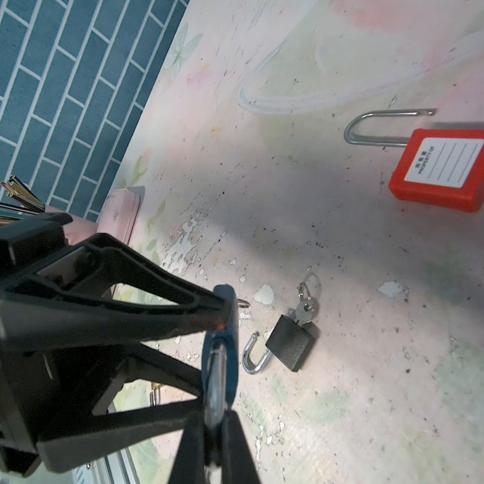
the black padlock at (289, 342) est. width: 1.2 inches
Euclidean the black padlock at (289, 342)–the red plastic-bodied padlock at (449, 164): 5.7 inches
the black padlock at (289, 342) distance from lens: 8.7 inches
